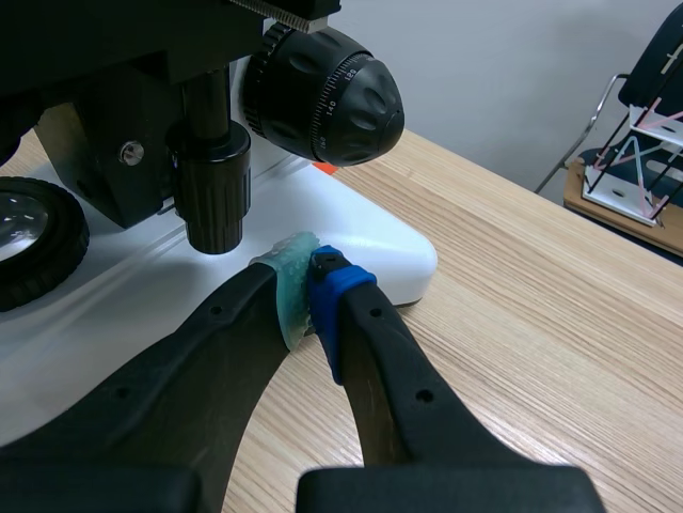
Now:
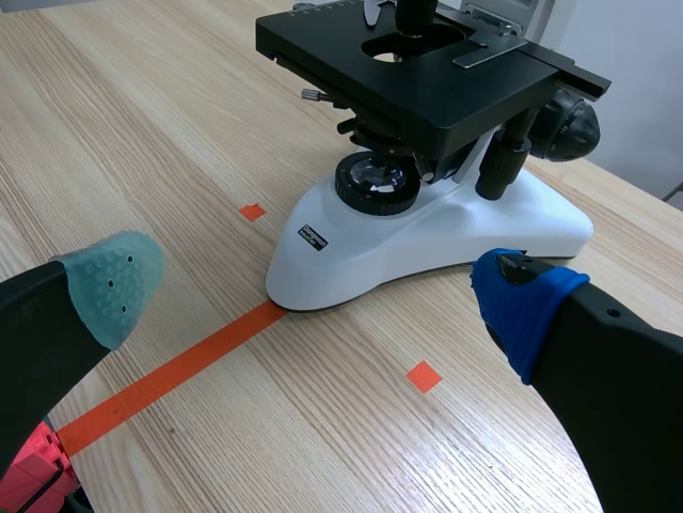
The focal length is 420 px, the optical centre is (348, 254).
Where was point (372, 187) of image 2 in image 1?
out of view
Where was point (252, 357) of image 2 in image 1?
out of view
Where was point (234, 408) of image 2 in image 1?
out of view
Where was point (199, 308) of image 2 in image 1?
out of view
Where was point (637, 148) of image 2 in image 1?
[517, 128]
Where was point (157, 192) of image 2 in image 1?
out of view
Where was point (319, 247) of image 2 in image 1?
out of view
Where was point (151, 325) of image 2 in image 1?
out of view
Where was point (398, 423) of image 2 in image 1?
out of view
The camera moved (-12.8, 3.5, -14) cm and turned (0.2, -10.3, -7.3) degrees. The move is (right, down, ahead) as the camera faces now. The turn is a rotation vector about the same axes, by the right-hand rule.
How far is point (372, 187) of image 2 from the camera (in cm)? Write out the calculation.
Same point in image 1: out of view, so can't triangulate
Depth ≈ 30.6 cm
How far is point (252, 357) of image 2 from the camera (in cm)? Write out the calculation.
Same point in image 1: out of view, so can't triangulate
Depth ≈ 29.5 cm
